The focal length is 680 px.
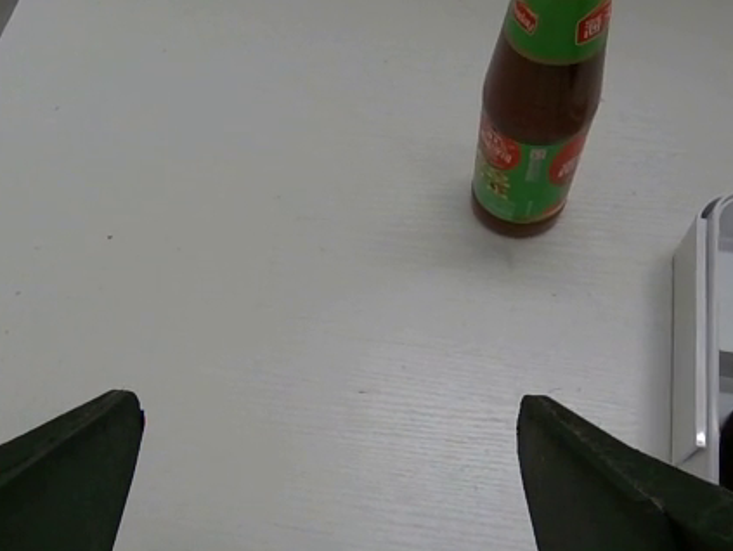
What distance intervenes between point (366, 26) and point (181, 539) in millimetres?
346

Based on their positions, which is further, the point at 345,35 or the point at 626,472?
the point at 345,35

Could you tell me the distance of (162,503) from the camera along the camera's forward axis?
33.0 cm

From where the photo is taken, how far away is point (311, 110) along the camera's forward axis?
0.443 m

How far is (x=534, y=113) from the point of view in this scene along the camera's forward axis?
30.3 cm

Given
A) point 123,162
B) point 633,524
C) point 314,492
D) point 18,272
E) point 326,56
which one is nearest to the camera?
point 633,524

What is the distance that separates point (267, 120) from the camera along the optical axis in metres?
0.442

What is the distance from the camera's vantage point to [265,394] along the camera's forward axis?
0.354 meters

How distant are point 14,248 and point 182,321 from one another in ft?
0.405

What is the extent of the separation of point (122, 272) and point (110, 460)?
284mm

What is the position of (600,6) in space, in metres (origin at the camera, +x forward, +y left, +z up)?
(0.264, -0.088, 0.100)

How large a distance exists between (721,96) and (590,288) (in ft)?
0.525

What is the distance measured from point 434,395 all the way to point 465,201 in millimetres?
120

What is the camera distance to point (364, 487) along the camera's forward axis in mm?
328

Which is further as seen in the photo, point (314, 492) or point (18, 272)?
point (18, 272)

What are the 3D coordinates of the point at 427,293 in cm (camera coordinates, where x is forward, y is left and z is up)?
(37.6, -3.3, -1.0)

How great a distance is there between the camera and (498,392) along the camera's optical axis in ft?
1.137

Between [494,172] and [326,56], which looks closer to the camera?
[494,172]

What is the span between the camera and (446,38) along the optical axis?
46.4 centimetres

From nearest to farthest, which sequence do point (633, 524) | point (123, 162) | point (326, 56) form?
1. point (633, 524)
2. point (123, 162)
3. point (326, 56)

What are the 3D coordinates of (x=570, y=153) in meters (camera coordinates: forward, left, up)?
(0.329, -0.097, 0.057)

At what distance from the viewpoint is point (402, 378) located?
35.3cm

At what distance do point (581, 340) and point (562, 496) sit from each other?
0.837ft
